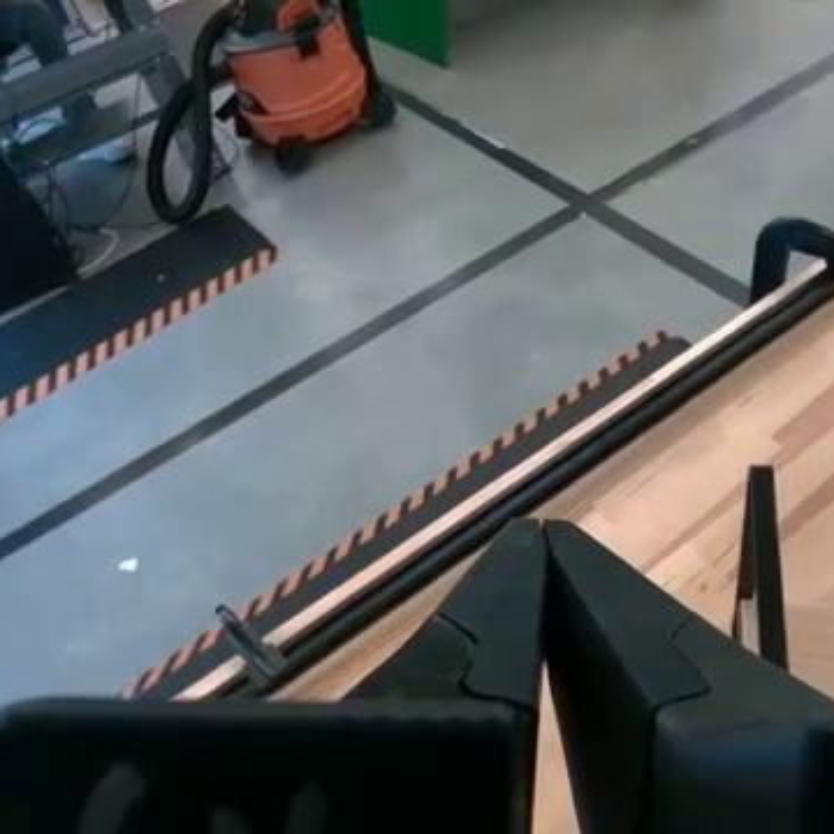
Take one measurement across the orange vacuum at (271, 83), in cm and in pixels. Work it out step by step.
Real size ≈ 85.0 cm
Edge pixels: (154, 136), (364, 42)
Apparent size = √((364 − 154)² + (136 − 42)²) = 230 px
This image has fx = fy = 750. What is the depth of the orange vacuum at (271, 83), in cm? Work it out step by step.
Depth = focal length × real size / apparent size = 750 × 85.0 / 230 = 277.2 cm
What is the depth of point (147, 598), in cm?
167.8
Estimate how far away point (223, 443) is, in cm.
195.6
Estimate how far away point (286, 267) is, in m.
2.444
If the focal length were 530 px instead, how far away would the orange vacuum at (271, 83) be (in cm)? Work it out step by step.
Depth = focal length × real size / apparent size = 530 × 85.0 / 230 = 195.9 cm
